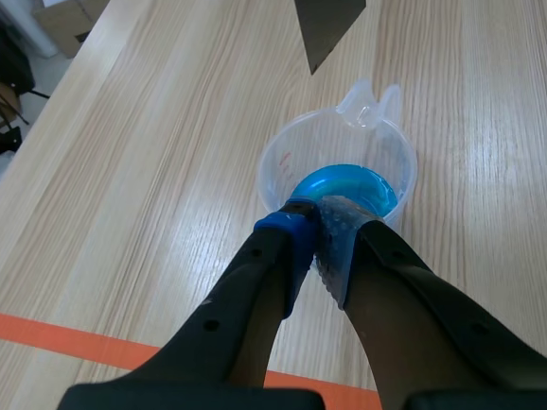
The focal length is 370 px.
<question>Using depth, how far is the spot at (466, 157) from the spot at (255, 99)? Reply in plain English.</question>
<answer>I'd say 8.2 inches.</answer>
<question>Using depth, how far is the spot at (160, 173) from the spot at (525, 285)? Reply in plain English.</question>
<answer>I'd say 12.5 inches.</answer>
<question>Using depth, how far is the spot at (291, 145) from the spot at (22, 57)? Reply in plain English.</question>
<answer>I'd say 75.7 inches.</answer>
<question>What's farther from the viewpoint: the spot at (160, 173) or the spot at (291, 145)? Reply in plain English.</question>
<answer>the spot at (160, 173)</answer>
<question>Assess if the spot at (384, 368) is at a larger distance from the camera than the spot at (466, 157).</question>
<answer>No.</answer>
